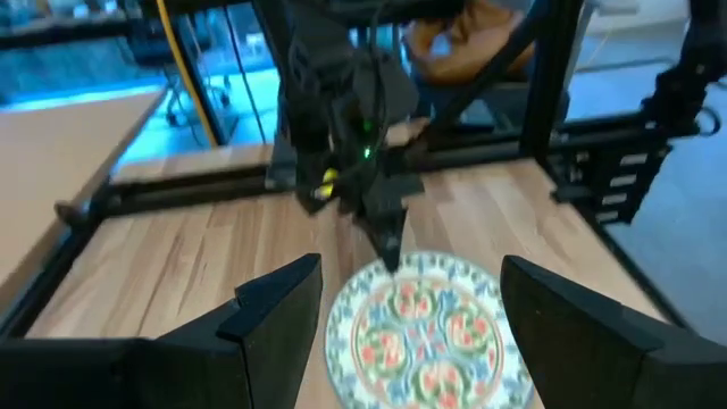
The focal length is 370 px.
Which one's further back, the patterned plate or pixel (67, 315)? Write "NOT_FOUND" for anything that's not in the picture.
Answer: pixel (67, 315)
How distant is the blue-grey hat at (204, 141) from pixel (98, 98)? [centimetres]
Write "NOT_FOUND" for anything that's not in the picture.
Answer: NOT_FOUND
